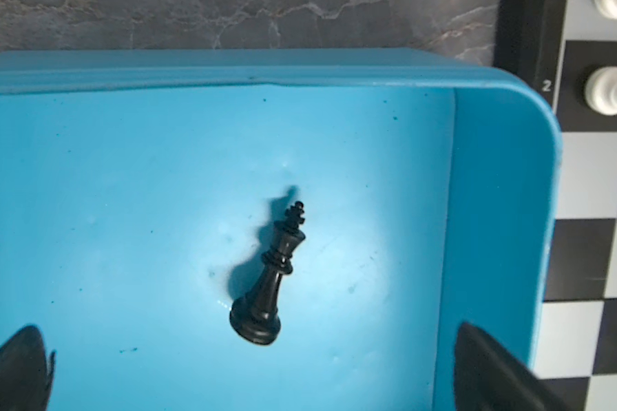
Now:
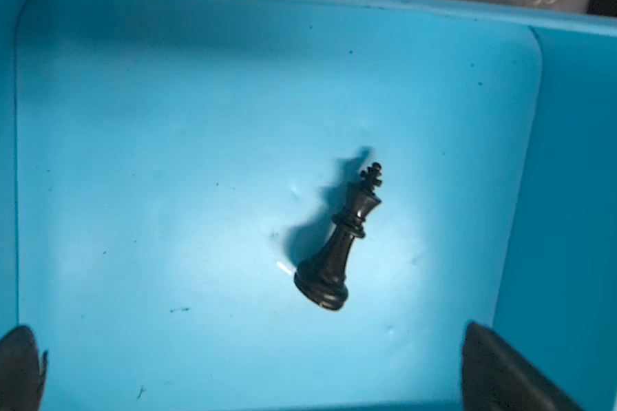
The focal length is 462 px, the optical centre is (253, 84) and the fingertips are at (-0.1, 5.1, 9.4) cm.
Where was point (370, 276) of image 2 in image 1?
[309, 307]
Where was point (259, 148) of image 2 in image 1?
[188, 195]
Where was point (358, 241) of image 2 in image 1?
[286, 278]
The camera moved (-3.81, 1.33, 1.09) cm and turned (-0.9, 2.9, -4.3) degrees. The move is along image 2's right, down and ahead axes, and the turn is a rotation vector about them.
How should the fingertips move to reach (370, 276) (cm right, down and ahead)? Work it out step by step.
Same point in image 1: (309, 307)
Lens distortion: small
Corrected for the turn = (309, 307) rotated by (0.9, -2.9, 4.3) degrees = (269, 300)
Shift in x = 269 − 370 = -101 px
Pixels from centre = 269 − 253 = 16 px
Depth = (focal length × move right − pixels from centre × move ahead) / shift = (462 × (-3.81) − 16 × 1.09) / (-101) = (-1760.22 − 17.44) / (-101) = -1777.66 / (-101) = 17.6 cm
Right of the camera ≈ 4.5 cm
Down from the camera ≈ 6.8 cm
Offset = (right, down, depth) − fingertips = (4.5, 6.8, 17.6) − (-0.1, 5.1, 9.4) = (4.6, 1.7, 8.2) cm
Would the fingertips close on that exact spot? no
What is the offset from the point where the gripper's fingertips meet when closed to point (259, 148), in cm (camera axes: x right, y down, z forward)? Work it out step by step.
Same point in image 1: (188, 195)
Lens distortion: small
Corrected for the turn = (188, 195) rotated by (0.9, -2.9, 4.3) degrees = (156, 182)
Shift in x = 156 − 259 = -103 px
Pixels from centre = 156 − 253 = -97 px
Depth = (focal length × move right − pixels from centre × move ahead) / shift = (462 × (-3.81) − (-97) × 1.09) / (-103) = (-1760.22 − (-105.73)) / (-103) = -1654.49 / (-103) = 16.1 cm
Right of the camera = (x − centre x) × depth / focal length = (259 − 253) × 16.1 / 462 = 0.2 cm
Down from the camera = (y − centre y) × depth / focal length = (148 − 84) × 16.1 / 462 = 2.2 cm
Offset = (right, down, depth) − fingertips = (0.2, 2.2, 16.1) − (-0.1, 5.1, 9.4) = (0.3, -2.9, 6.7) cm
Would the fingertips close on that exact spot? no
